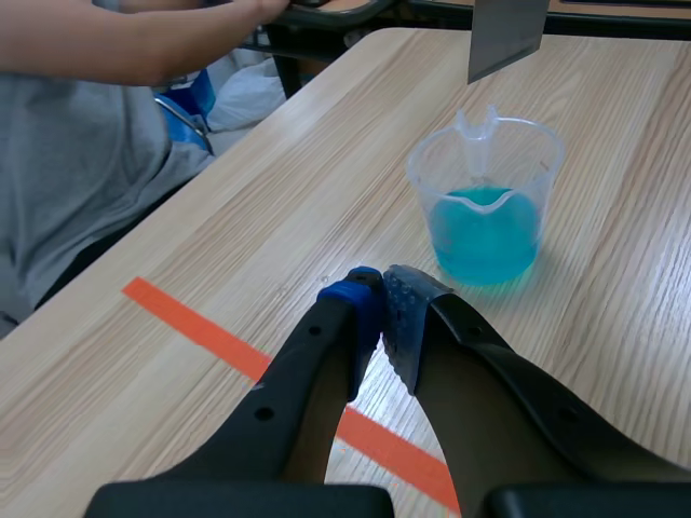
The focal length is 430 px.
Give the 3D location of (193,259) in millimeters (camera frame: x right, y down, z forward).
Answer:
(-142, -7, 388)

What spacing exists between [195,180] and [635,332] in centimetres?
43.2

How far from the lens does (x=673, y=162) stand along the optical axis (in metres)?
0.348

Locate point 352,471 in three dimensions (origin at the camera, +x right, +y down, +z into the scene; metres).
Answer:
(0.002, 0.117, 0.242)

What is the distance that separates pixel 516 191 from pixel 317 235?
18.6cm

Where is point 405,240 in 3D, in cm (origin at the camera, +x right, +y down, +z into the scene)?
(4.7, -2.3, 35.1)

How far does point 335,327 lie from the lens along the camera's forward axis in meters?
0.092

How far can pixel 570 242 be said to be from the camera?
1.037ft

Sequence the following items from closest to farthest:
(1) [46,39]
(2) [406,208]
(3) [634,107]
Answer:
(2) [406,208] < (3) [634,107] < (1) [46,39]

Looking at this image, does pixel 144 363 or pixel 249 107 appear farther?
pixel 249 107

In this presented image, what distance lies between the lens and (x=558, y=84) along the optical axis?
45.5 cm

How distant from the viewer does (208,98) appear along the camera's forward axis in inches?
77.66

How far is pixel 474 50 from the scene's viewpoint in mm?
184

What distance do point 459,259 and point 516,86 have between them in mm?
290

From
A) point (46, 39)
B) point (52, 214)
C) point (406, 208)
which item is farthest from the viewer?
point (52, 214)

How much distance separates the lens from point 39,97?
57.6cm

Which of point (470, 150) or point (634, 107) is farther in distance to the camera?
point (634, 107)

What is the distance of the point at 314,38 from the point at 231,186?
693 millimetres

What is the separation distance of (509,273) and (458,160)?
9.2 cm

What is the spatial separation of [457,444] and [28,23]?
65.7 centimetres

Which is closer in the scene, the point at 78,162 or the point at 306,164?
the point at 306,164

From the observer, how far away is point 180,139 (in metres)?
0.921

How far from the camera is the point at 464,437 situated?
3.44 inches
